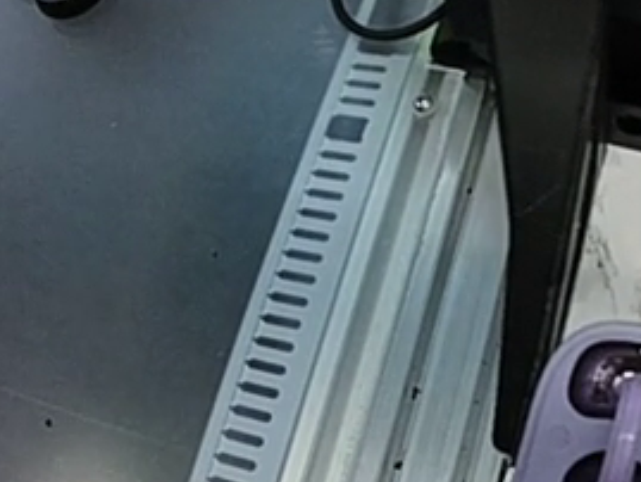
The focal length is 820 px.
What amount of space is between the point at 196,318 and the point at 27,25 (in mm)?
246

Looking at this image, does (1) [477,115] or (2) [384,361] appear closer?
(2) [384,361]

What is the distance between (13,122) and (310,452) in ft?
0.870

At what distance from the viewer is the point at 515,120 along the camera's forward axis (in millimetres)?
116

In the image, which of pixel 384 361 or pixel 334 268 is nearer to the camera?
pixel 384 361

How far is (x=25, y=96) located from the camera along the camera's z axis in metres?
0.465

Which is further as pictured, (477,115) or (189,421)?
(477,115)

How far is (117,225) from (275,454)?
0.478 ft

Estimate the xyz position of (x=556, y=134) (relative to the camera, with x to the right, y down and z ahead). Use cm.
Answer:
(3.4, -1.5, 11.3)

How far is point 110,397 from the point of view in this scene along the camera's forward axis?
369 millimetres

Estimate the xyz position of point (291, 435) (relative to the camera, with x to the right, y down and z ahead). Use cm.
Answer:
(-1.3, 8.2, 34.3)

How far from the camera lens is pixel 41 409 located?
0.374 meters

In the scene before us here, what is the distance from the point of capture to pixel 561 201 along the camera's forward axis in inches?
4.44

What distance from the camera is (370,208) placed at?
0.383m

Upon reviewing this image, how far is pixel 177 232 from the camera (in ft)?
1.314

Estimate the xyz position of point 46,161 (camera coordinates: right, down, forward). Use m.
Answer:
(-0.153, -0.044, 0.440)

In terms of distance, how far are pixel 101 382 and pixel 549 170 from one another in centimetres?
30.4

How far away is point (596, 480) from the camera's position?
0.343 ft

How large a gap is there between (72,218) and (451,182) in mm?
196

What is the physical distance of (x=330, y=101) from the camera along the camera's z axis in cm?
41.6

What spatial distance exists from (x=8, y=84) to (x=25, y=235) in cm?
11.0
